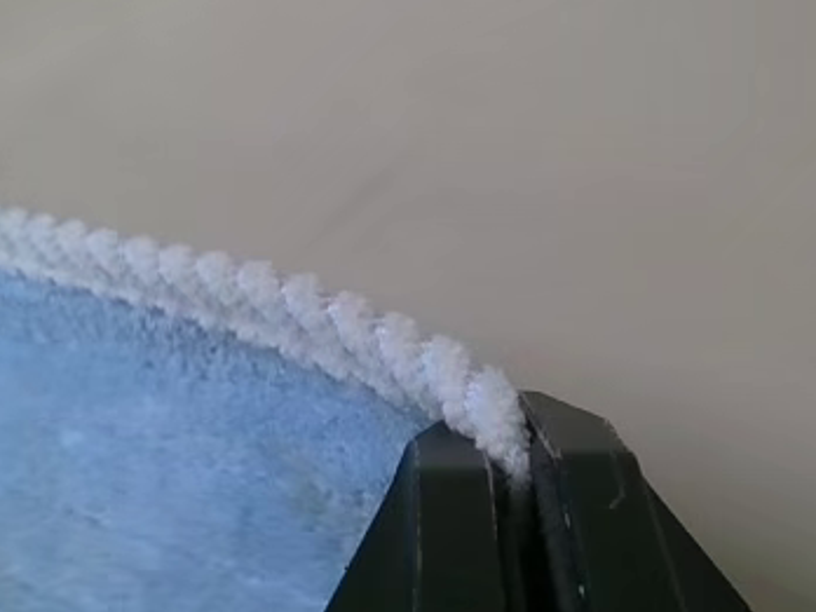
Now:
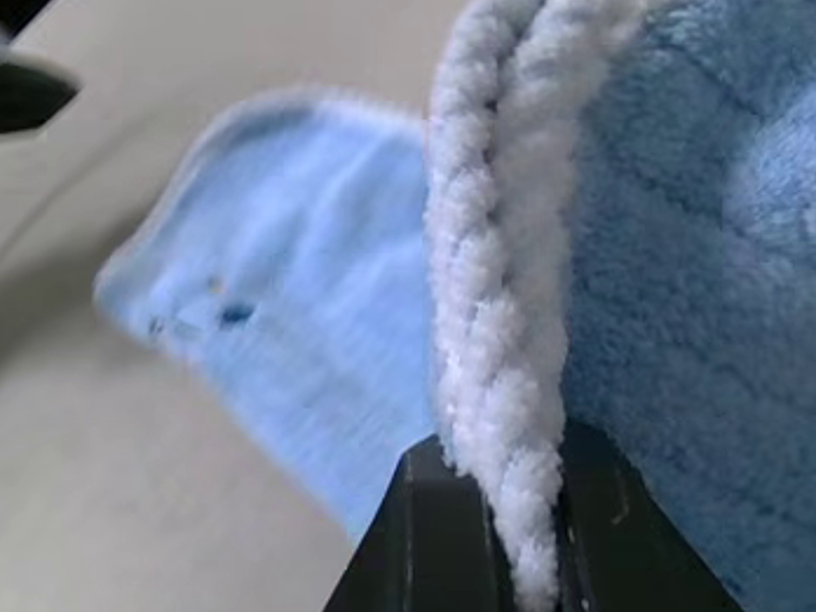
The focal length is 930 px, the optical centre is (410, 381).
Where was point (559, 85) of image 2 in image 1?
moved
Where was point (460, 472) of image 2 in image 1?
on the gripper
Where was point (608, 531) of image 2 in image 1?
on the gripper
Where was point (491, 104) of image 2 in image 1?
moved
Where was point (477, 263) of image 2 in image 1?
moved
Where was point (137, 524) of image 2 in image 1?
out of view
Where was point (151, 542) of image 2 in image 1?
out of view
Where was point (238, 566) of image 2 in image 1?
out of view
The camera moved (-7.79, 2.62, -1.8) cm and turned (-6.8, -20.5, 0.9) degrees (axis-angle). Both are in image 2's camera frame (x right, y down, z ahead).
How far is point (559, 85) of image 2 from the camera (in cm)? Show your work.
Same point in image 1: it moved, so can't triangulate
Depth ~ 8.8 cm
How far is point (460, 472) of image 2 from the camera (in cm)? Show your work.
Same point in image 1: it moves with the camera, so can't triangulate
Depth ~ 7.4 cm
